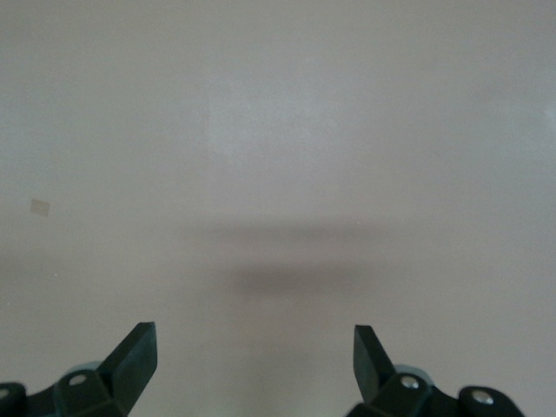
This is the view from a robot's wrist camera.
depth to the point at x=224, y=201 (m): 0.553
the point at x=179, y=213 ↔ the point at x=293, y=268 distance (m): 0.210
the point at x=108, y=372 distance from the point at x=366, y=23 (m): 0.572
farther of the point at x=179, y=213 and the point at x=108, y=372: point at x=179, y=213
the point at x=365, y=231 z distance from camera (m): 0.564
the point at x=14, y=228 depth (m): 0.555
